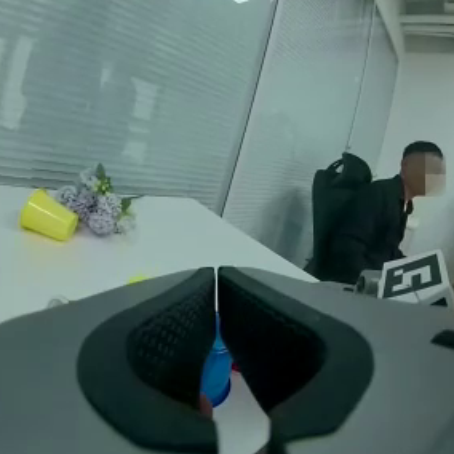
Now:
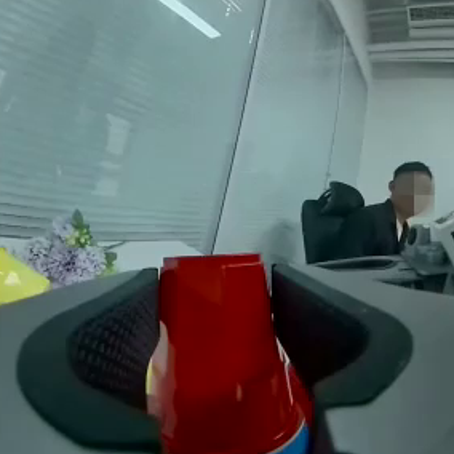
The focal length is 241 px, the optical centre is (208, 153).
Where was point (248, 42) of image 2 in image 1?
[268, 9]
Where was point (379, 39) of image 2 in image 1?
[413, 10]
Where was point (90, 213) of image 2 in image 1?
[113, 169]
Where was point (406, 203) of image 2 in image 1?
[417, 181]
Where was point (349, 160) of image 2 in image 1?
[373, 132]
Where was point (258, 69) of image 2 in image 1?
[278, 36]
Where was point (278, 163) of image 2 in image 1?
[295, 130]
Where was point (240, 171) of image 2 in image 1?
[255, 136]
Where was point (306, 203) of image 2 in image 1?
[318, 173]
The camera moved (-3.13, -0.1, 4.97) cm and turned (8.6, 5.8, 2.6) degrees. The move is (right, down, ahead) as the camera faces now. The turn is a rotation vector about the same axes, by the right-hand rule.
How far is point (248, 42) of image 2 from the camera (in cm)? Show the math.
Same point in image 1: (268, 9)
Lens distortion: too large to triangulate
Estimated depth ≈ 86.8 cm
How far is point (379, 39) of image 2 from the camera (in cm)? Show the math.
Same point in image 1: (413, 10)
Lens distortion: too large to triangulate
Estimated depth ≈ 254.2 cm
